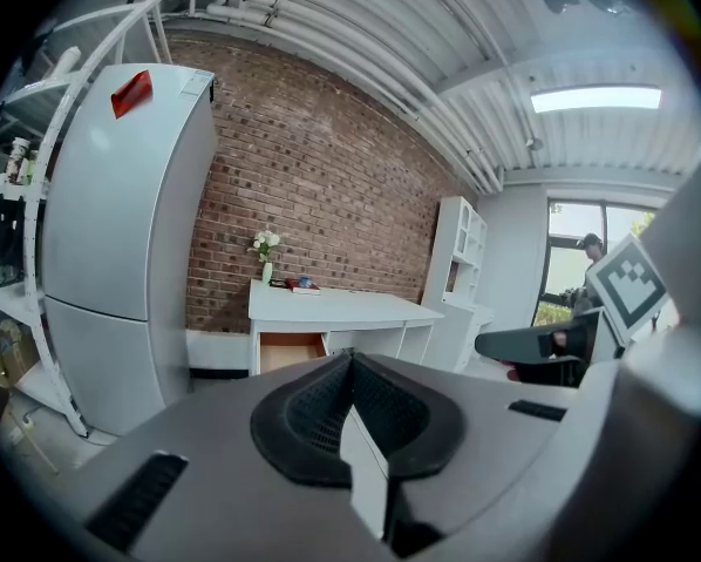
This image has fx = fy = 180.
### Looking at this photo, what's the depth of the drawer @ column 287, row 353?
Close to 0.76 meters.

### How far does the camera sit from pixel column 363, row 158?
Close to 1.29 meters.

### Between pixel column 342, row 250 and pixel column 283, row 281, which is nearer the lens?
Pixel column 283, row 281 is nearer the lens.

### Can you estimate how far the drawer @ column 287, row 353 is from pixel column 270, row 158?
Somewhere around 1.14 meters.

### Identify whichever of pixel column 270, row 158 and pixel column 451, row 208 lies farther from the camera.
Pixel column 451, row 208 is the more distant one.

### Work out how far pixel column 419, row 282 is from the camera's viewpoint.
I'd estimate 1.99 meters.

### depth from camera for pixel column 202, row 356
Its depth is about 0.92 meters.

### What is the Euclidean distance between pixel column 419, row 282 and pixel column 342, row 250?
Estimated: 1.10 meters.

